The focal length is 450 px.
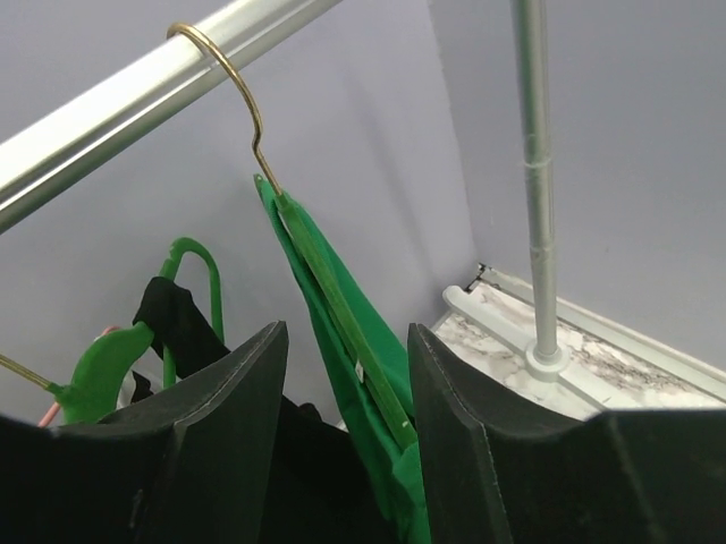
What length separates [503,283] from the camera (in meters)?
0.738

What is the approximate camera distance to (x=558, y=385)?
58.9 cm

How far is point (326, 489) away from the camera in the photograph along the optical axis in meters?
0.400

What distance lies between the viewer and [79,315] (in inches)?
14.46

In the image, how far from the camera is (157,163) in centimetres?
35.9

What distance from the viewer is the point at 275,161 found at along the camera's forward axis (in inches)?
17.03

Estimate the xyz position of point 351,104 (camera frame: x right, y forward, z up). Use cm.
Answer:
(-1.6, 46.6, 18.2)

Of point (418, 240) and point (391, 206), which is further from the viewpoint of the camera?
point (418, 240)

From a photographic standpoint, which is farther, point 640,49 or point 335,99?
point 335,99

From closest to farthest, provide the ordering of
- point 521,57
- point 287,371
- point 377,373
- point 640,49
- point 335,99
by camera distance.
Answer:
point 377,373 → point 521,57 → point 640,49 → point 335,99 → point 287,371

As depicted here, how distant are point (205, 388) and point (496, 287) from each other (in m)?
0.693

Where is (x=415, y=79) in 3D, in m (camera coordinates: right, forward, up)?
(0.058, 0.515, 0.230)

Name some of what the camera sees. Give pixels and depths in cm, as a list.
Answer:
- black garment (176, 323): 26.3 cm
- clothes rail (114, 108): 14.0 cm
- marble worktop (601, 357): 59.9 cm

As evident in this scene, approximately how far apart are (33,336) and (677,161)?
22.96 inches

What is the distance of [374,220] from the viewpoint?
56.2cm

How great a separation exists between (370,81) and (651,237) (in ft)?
1.169

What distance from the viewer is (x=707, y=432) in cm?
3.3

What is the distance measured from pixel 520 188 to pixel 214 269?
1.347ft
